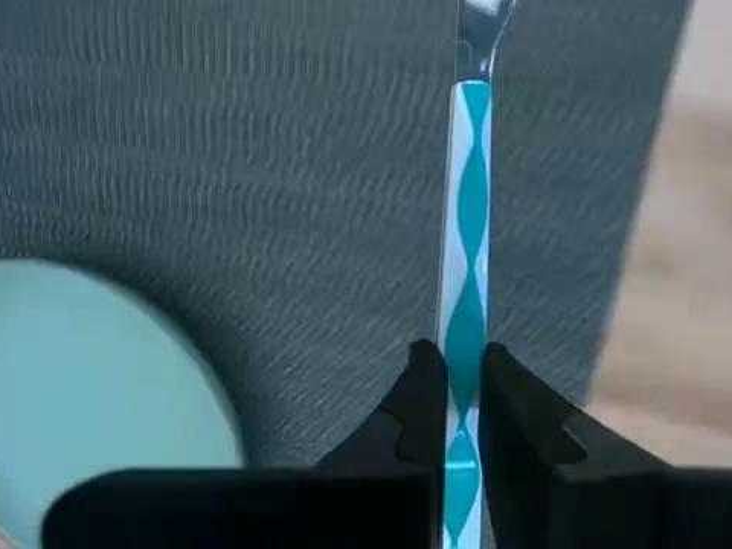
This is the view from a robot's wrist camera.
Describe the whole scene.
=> A black gripper is positioned around the patterned handle of a utensil over a dark, textured placemat. Part of a pale green round plate shows at the left. A light wooden surface is visible at the right.
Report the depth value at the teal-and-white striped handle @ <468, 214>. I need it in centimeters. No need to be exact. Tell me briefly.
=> That's 10 cm.
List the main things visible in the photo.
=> Patterned-handle utensil, round plate, dark placemat, black gripper, wooden surface
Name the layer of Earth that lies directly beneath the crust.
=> The mantle
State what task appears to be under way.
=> The gripper seems to be picking up or placing a utensil beside a plate on a placemat.
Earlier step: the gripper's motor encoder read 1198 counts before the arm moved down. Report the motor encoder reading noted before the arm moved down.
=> 1198 counts
